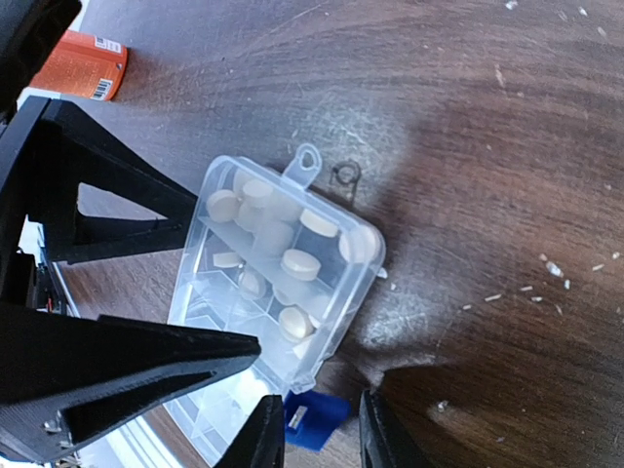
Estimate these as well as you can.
is the robot hand on the right or left of the orange bottle in this shot?
(a) right
(b) left
a
Would the pill box at pixel 304,249 be too far for the gripper if its fingertips can move just 3 in?
(a) No
(b) Yes
a
Is the gripper's fingertip position short of the orange bottle after moving 3 in forward?
(a) Yes
(b) No
a
The pill box at pixel 304,249 is the goal: which vertical direction on screen gets the orange bottle there?
(a) down
(b) up
a
